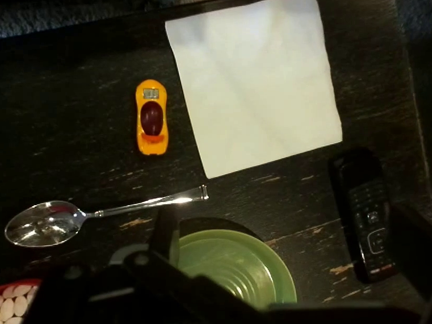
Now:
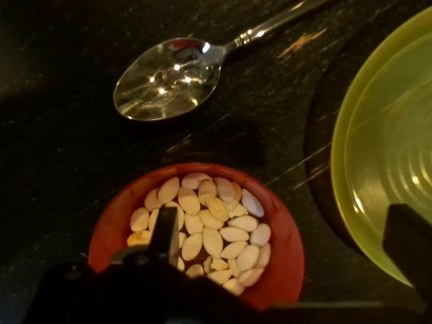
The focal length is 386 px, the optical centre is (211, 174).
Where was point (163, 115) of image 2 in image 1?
[33, 244]
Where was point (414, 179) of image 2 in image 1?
hidden
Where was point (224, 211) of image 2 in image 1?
hidden
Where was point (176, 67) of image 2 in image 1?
[51, 218]
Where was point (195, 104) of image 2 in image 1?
[56, 243]
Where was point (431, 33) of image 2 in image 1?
[207, 239]
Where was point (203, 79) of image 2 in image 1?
[66, 230]
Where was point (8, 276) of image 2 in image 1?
out of view
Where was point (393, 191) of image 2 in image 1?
hidden
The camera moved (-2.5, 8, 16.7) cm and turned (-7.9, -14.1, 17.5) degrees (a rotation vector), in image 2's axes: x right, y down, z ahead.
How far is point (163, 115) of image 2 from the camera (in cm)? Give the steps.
Match in image 1: (33, 244)
Lens distortion: small
Corrected for the turn = (33, 244) rotated by (7.9, 14.1, -17.5) degrees = (158, 219)
Disparity in y = 219 - 115 = 104 px
Pixels from centre = 219 - 174 = 45 px
Depth = (focal length * move down - pixels from centre * move ahead) / disparity = (386 * 8 - 45 * 16.7) / 104 = (3088 - 751.5) / 104 = 2336.5 / 104 = 22.5 cm
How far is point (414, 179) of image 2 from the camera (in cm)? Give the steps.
Match in image 1: hidden, so can't triangulate
Depth by eye: about 25.2 cm
